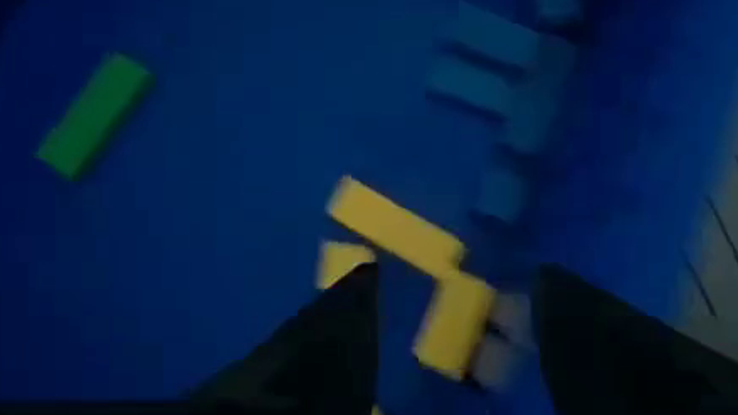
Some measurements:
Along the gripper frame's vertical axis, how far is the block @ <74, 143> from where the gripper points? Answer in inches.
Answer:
down: 1.5 in
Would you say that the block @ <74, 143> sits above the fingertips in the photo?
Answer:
yes
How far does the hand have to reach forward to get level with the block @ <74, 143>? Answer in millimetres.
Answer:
~258 mm
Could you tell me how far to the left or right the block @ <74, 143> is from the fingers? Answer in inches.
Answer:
left: 9.3 in
